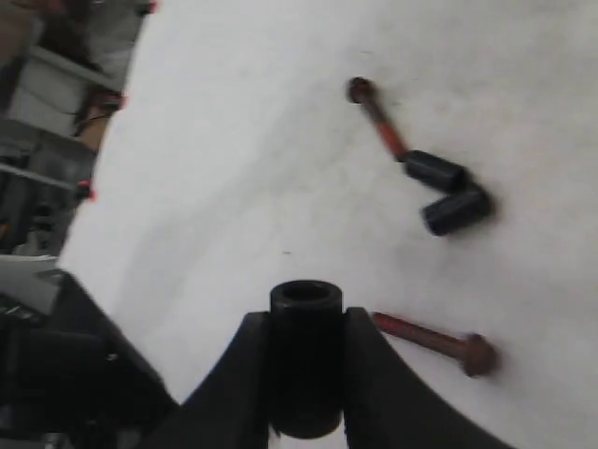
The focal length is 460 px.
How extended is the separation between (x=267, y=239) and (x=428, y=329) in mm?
142

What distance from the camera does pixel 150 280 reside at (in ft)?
1.432

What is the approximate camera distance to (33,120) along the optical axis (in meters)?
2.331

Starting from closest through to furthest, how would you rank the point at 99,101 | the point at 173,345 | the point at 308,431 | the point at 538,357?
the point at 308,431
the point at 538,357
the point at 173,345
the point at 99,101

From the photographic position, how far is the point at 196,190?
416 millimetres

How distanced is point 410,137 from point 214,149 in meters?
0.198

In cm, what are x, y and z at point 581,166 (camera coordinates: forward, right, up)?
(20.9, 12.6, 1.8)

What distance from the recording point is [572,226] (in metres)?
0.206

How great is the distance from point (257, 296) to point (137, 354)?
6.27 inches

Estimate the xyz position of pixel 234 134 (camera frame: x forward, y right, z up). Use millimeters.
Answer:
(395, -59, 63)

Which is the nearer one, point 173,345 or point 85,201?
point 173,345

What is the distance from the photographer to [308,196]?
1.048 ft

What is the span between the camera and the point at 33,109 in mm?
2323

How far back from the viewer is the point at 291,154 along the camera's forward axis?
340 millimetres

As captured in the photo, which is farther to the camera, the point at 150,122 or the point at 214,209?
the point at 150,122

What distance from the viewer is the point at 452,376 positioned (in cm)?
22.6

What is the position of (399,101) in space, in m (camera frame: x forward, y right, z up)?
(0.284, 0.060, 0.065)

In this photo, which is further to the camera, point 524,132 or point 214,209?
point 214,209

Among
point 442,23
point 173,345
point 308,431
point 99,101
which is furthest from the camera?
point 99,101

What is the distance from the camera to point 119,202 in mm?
515

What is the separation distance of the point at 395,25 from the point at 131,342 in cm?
35.6

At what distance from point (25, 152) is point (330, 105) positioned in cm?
306.5

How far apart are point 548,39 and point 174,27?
40.2cm
